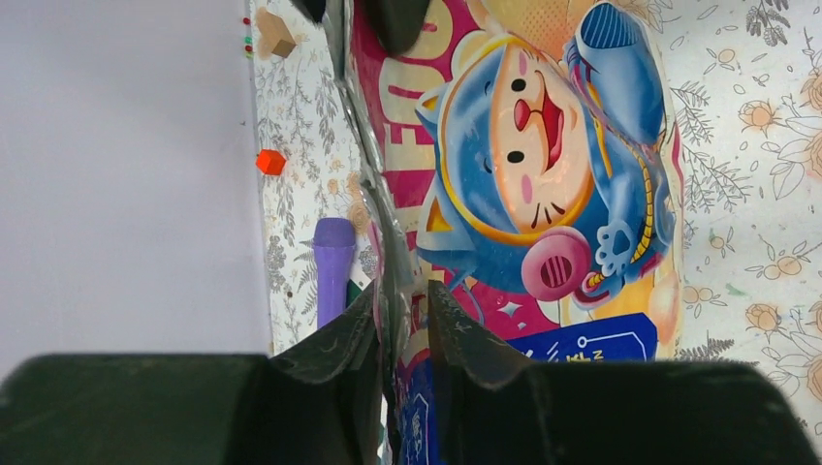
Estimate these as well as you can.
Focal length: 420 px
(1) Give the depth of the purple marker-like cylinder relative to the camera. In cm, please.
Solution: The purple marker-like cylinder sits about 46.6 cm away.
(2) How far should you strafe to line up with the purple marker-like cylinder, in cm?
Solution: Maybe 8.5 cm to the left.
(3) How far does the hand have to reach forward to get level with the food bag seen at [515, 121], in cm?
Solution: 5.6 cm more.
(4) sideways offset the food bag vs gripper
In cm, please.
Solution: Just about 4.2 cm to the right.
